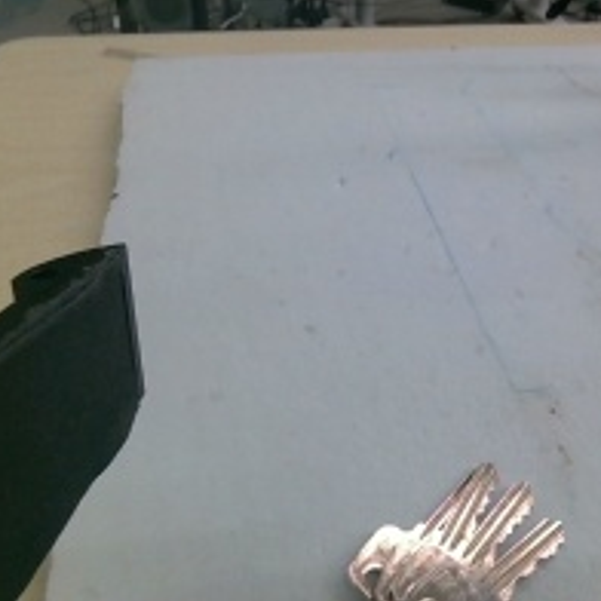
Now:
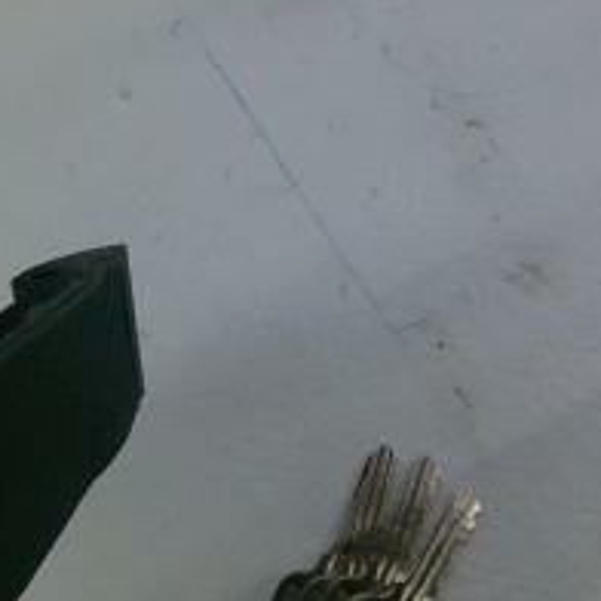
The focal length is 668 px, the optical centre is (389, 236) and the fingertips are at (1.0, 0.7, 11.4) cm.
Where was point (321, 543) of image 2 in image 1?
[418, 518]
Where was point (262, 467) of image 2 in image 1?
[381, 447]
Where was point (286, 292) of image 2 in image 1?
[433, 337]
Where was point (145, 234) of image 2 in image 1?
[332, 267]
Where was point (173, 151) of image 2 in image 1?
[369, 224]
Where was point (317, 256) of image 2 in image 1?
[463, 321]
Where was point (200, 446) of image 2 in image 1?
[335, 417]
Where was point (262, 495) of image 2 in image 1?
[374, 468]
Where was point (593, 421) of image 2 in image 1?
out of view
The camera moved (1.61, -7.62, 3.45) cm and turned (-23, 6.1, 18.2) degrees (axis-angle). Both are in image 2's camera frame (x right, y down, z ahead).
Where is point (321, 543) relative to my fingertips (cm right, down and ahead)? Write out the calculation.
Same point in image 1: (418, 518)
Lens distortion: small
With the camera's turn undone = (418, 518) rotated by (23, -6.1, -18.2) degrees = (387, 228)
Disparity in y = 228 - 543 = -315 px
Pixels from centre = 228 - 236 = -8 px
Depth = (focal length * move down - pixels from centre * move ahead) / disparity = (668 * (-7.62) - (-8) * 3.45) / (-315) = (-5090.16 - (-27.6)) / (-315) = -5062.56 / (-315) = 16.1 cm
Right of the camera = (x - centre x) * depth / focal length = (321 - 389) * 16.1 / 668 = -1.6 cm
Down from the camera = (y - centre y) * depth / focal length = (543 - 236) * 16.1 / 668 = 7.4 cm
From the fingertips = (right, down, depth) - fingertips = (-1.6, 7.4, 16.1) - (1.0, 0.7, 11.4) = (-2.6, 6.7, 4.7) cm
Between the fingers? no
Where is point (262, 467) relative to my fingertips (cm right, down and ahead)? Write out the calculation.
Same point in image 1: (381, 447)
Lens distortion: small
With the camera's turn undone = (381, 447) rotated by (23, -6.1, -18.2) degrees = (334, 180)
Disparity in y = 180 - 467 = -287 px
Pixels from centre = 180 - 236 = -56 px
Depth = (focal length * move down - pixels from centre * move ahead) / disparity = (668 * (-7.62) - (-56) * 3.45) / (-287) = (-5090.16 - (-193.2)) / (-287) = -4896.96 / (-287) = 17.1 cm
Right of the camera = (x - centre x) * depth / focal length = (262 - 389) * 17.1 / 668 = -3.3 cm
Down from the camera = (y - centre y) * depth / focal length = (467 - 236) * 17.1 / 668 = 5.9 cm
From the fingertips = (right, down, depth) - fingertips = (-3.3, 5.9, 17.1) - (1.0, 0.7, 11.4) = (-4.3, 5.2, 5.7) cm
Between the fingers? no
